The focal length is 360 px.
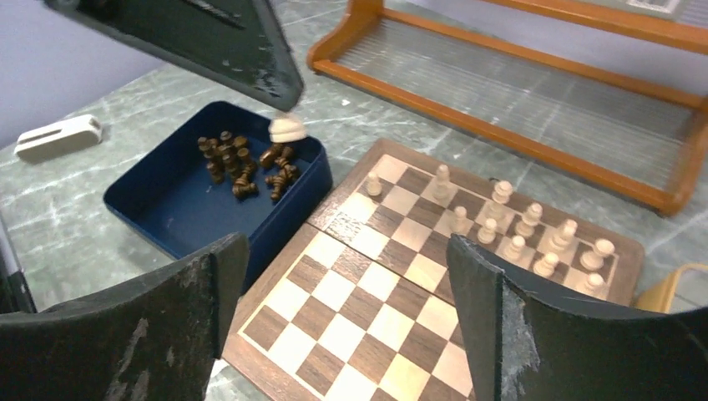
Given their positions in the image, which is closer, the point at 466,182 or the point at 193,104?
the point at 466,182

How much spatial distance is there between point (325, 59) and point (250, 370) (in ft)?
1.459

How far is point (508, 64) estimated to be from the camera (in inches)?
21.00

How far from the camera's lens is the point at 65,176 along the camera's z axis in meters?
0.490

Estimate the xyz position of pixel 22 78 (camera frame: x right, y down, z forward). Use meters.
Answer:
(-0.492, -0.174, 0.522)

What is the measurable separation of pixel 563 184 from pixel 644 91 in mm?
194

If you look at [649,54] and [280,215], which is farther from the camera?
[649,54]

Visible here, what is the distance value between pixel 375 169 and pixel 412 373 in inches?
8.44

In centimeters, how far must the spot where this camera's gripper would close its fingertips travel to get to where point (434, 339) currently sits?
19.1

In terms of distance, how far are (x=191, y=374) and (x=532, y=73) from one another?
1.838 ft

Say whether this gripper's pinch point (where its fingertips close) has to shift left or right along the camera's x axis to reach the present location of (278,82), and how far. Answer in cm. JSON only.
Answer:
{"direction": "left", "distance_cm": 2.7}

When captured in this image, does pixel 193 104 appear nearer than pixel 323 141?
No

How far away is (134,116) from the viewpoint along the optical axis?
1.809 feet

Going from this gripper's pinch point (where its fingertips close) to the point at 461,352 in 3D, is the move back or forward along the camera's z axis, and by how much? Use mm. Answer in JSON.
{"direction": "forward", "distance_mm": 142}

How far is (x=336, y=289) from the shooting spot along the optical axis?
1.091 ft

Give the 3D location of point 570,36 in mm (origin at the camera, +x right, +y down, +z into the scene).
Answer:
(309, -239, 528)

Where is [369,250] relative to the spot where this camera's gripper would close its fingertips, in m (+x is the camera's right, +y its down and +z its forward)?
(0.014, 0.031, 0.203)

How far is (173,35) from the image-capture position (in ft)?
0.433

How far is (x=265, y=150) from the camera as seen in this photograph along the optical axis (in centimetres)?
47.3

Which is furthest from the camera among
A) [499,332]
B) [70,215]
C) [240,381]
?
[70,215]

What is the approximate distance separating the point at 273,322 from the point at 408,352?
12.1 cm

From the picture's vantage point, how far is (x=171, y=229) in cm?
42.0

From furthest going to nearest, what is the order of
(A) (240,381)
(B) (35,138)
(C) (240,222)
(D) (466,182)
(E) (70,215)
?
(B) (35,138) > (E) (70,215) > (C) (240,222) > (D) (466,182) > (A) (240,381)

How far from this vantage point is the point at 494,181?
1.291 ft

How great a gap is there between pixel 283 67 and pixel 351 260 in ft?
0.764

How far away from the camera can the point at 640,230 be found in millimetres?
365

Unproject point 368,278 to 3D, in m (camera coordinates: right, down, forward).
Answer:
(0.007, 0.074, 0.336)
